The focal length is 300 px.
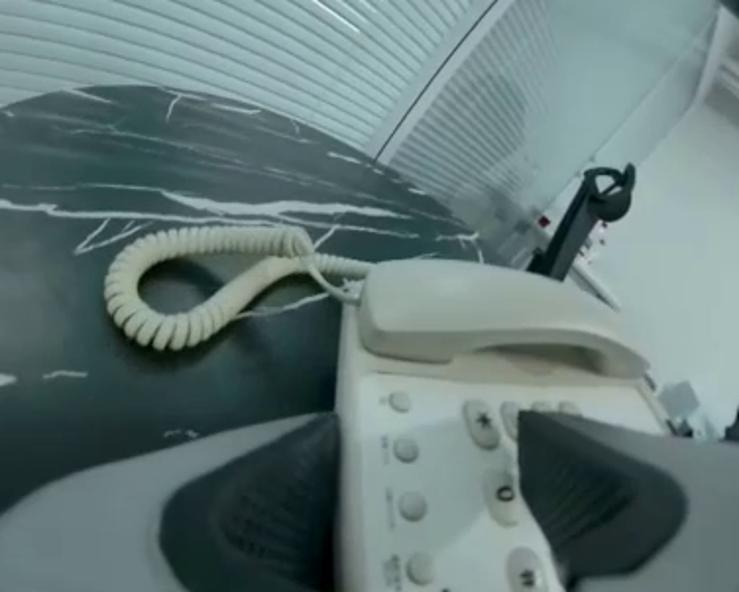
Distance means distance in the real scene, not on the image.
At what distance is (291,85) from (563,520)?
566 mm

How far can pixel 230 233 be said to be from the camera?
169mm

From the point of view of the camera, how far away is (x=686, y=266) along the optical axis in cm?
120.8

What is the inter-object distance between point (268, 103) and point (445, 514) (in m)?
0.544

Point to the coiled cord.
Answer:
[183,286]

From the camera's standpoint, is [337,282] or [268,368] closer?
[268,368]

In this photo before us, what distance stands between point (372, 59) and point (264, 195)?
0.381 meters

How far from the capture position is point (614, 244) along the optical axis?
1547 millimetres

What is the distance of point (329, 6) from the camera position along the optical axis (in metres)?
0.335

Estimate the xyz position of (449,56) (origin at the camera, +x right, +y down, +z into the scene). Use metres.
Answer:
(0.147, -0.486, 0.477)

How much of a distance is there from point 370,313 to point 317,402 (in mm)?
70

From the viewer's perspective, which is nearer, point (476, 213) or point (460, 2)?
point (460, 2)

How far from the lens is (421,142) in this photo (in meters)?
0.638

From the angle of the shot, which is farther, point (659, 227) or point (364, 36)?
point (659, 227)

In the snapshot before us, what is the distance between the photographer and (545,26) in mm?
479

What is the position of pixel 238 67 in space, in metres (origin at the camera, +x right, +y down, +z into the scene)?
(-0.203, -0.328, 0.356)

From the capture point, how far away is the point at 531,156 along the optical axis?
2.767 ft

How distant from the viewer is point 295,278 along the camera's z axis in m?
0.205
